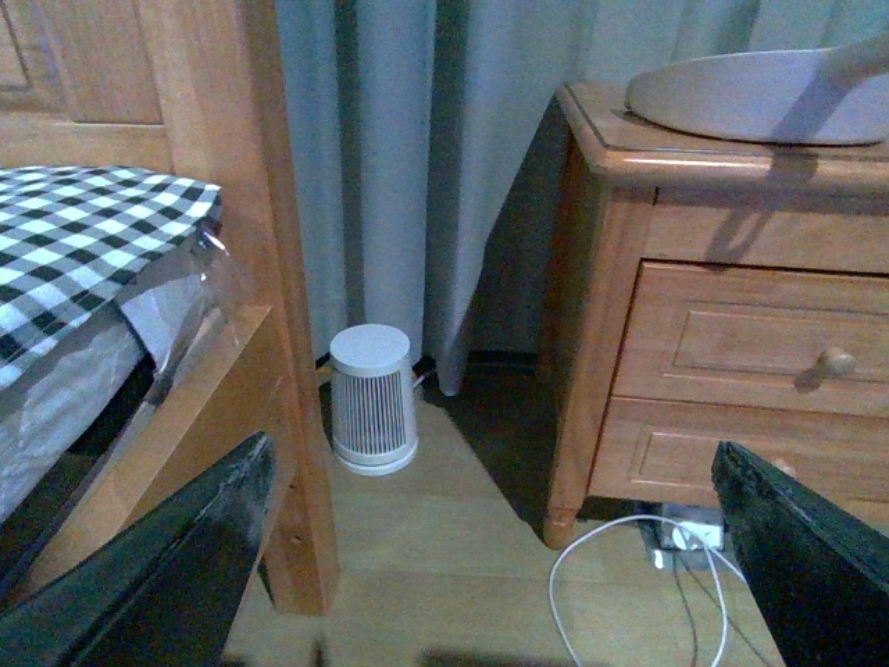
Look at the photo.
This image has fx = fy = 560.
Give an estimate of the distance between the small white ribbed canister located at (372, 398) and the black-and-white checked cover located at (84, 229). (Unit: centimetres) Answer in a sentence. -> The straight-line distance between the small white ribbed canister located at (372, 398) and the black-and-white checked cover located at (84, 229) is 52.9cm.
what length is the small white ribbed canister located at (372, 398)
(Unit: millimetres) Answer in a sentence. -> A ruler laid along the small white ribbed canister located at (372, 398) would read about 227mm.
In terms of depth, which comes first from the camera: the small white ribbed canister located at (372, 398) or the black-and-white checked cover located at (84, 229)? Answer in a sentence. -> Out of the small white ribbed canister located at (372, 398) and the black-and-white checked cover located at (84, 229), closest to the camera is the black-and-white checked cover.
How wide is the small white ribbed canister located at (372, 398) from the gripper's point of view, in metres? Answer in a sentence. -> A grasp on the small white ribbed canister located at (372, 398) requires a jaw opening of about 0.120m.
